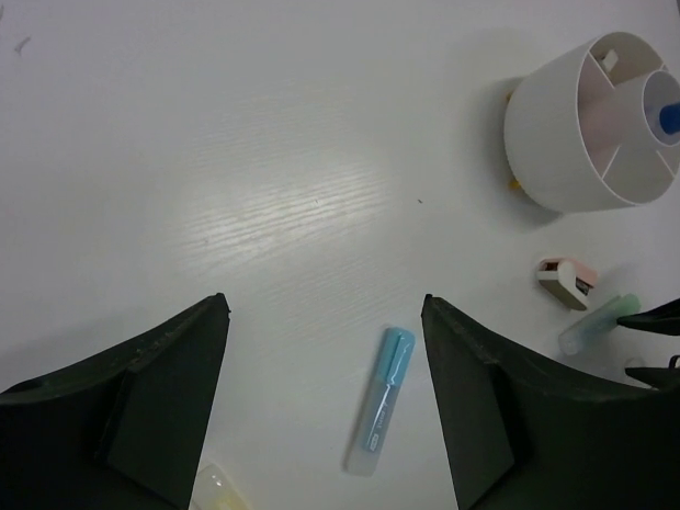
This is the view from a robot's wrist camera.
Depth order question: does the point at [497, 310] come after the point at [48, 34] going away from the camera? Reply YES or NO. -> YES
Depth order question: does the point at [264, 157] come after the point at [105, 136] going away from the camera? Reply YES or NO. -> YES
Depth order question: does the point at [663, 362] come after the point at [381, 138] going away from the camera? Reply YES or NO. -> YES
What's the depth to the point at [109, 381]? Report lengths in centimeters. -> 7.8
